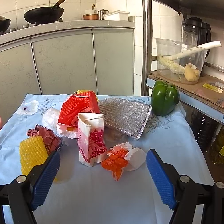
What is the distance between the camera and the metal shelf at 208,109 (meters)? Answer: 0.365 m
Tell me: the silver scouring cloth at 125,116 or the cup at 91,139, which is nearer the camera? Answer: The cup
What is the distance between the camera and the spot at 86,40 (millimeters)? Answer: 779 mm
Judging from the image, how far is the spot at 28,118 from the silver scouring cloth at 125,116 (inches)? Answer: 11.0 in
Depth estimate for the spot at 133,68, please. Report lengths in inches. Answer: 44.2 in
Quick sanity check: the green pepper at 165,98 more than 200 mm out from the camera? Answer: Yes
